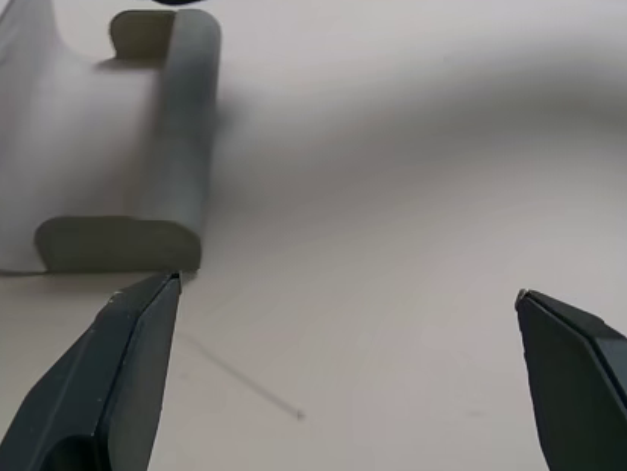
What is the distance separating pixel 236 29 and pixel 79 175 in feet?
0.479

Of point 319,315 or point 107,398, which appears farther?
point 319,315

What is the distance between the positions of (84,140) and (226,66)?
9.2 cm

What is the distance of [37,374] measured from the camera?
0.642 ft

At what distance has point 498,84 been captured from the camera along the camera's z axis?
32.9 centimetres

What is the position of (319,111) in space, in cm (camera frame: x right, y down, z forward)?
(0.3, -6.2, 30.6)

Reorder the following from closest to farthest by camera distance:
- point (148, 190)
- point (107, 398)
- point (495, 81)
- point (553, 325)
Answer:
point (107, 398)
point (553, 325)
point (148, 190)
point (495, 81)

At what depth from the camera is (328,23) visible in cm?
36.8

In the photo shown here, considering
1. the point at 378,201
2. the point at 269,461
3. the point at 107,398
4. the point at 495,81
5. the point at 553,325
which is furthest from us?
the point at 495,81

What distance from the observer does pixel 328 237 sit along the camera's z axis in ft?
0.804

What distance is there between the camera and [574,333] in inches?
4.00

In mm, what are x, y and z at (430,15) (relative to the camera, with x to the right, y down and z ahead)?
(72, -135, 379)

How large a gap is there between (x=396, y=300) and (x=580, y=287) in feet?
0.239

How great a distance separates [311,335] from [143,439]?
11.7 cm

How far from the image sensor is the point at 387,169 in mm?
277

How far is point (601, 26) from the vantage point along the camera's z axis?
378 millimetres

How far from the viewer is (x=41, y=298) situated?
8.58 inches

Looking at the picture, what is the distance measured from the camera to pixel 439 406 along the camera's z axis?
0.195 meters

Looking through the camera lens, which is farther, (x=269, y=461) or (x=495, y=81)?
(x=495, y=81)

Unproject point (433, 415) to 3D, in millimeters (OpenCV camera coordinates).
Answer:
(39, 59, 192)

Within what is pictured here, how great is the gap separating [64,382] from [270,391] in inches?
4.61

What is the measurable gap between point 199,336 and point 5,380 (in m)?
0.066

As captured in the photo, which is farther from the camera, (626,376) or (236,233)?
(236,233)
